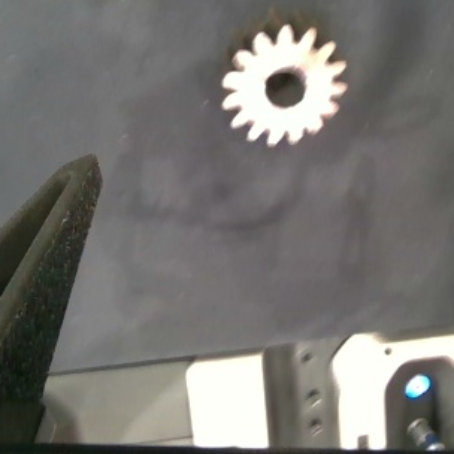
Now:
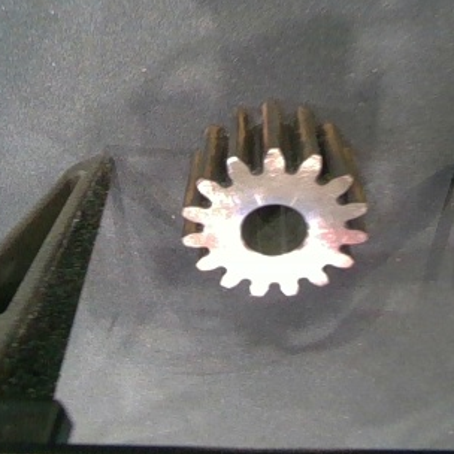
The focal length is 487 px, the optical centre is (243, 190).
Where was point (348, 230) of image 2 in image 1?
[333, 85]
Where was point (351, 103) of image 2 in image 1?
[327, 4]
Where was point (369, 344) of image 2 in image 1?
[349, 202]
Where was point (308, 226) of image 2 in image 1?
[307, 84]
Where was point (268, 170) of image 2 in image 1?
[280, 42]
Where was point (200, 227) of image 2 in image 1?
[234, 92]
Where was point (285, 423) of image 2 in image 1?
[289, 283]
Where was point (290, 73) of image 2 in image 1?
out of view
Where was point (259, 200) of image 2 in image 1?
[275, 66]
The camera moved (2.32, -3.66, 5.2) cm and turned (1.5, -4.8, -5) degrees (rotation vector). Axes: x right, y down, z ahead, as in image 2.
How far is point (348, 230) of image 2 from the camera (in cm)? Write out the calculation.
In image 1: (333, 85)
Lens distortion: small
Corrected for the turn = (333, 85) rotated by (-1.5, 4.8, 5) degrees = (384, 106)
Parallax in y = 106 - 230 = -124 px
Pixels from centre = 106 - 190 = -84 px
Depth = (focal length * move down - pixels from centre * move ahead) / parallax = (487 * (-3.66) - (-84) * 5.2) / (-124) = (-1782.42 - (-436.8)) / (-124) = -1345.62 / (-124) = 10.9 cm
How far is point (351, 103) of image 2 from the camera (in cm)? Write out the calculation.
In image 1: (327, 4)
Lens distortion: small
Corrected for the turn = (327, 4) rotated by (-1.5, 4.8, 5) degrees = (384, 25)
Parallax in y = 25 - 103 = -78 px
Pixels from centre = 25 - 190 = -165 px
Depth = (focal length * move down - pixels from centre * move ahead) / parallax = (487 * (-3.66) - (-165) * 5.2) / (-78) = (-1782.42 - (-858)) / (-78) = -924.42 / (-78) = 11.9 cm
